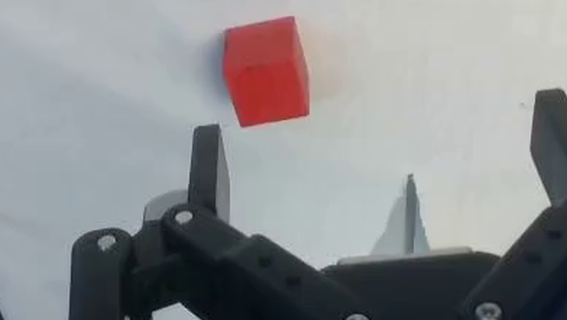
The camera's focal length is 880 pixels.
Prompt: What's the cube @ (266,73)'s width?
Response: 0.058 m

